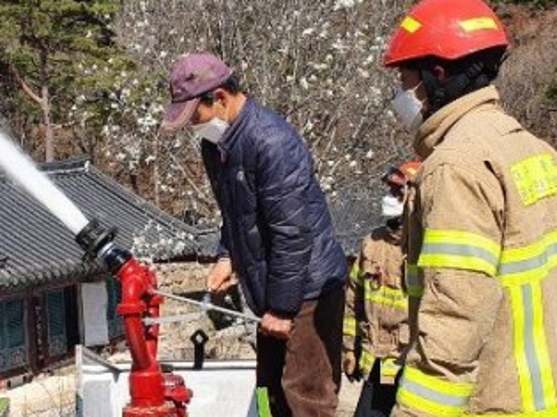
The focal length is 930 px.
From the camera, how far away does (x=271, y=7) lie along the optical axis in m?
18.5

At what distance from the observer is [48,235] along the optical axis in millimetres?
19332

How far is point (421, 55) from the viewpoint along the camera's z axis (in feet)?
9.30

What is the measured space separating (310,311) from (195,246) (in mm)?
17658

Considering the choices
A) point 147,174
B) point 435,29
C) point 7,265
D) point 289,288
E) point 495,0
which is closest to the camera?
point 435,29

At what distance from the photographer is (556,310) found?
2.85m

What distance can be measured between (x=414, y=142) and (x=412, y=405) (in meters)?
0.85

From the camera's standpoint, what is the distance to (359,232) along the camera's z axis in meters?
21.5

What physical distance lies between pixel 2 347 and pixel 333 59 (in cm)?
864

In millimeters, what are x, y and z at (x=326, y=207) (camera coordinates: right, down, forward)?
(214, -4, 4311)

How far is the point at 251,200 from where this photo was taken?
4155 mm

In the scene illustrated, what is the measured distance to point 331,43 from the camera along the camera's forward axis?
19028mm

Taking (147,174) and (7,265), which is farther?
(147,174)

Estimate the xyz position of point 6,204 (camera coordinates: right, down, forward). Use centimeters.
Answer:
(-600, -10, 2007)

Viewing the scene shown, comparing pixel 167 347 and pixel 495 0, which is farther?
pixel 495 0

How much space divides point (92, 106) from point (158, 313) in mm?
23960

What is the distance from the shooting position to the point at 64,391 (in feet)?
54.4

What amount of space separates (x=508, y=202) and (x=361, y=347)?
3514 mm

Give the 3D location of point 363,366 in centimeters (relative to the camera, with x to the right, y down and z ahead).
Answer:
(53, 100, 596)

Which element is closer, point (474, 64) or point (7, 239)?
point (474, 64)

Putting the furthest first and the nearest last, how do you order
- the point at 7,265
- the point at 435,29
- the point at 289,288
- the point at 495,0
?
the point at 495,0 → the point at 7,265 → the point at 289,288 → the point at 435,29

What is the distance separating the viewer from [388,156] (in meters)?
21.7

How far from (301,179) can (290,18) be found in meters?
14.6
